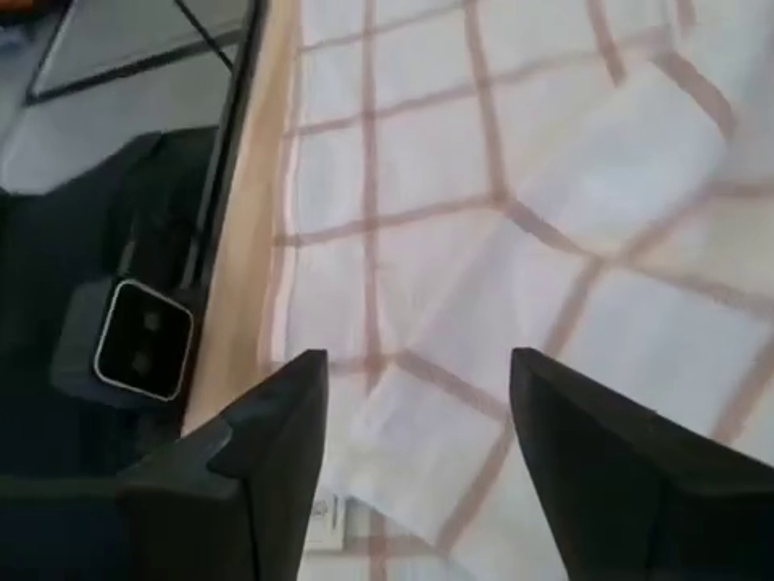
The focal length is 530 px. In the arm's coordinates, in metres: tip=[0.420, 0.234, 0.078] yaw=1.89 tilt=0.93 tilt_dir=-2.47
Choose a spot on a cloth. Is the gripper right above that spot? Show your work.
Cloth: pixel (587, 178)
Going straight down, the gripper lands at: (507, 452)
Error right in the image: about 0.044 m
Error up in the image: about 0.099 m
Image right, in the arm's axes = (cos(yaw), sin(yaw)) = (cos(1.89), sin(1.89)) = (-0.314, 0.949)
Image up, in the arm's axes = (-sin(yaw), cos(yaw)) = (-0.949, -0.314)
Move = error right * image right + error up * image up = 0.044 * (-0.314, 0.949) + 0.099 * (-0.949, -0.314) = (-0.108, 0.011) m
Goal = tip + move = (0.420, 0.234) + (-0.108, 0.011) = (0.312, 0.245) m
Length of the move = sqrt((-0.108)^2 + 0.011^2) = 0.109 m
Lined up (within 0.02 m)? 0.109 >= 0.02, so no
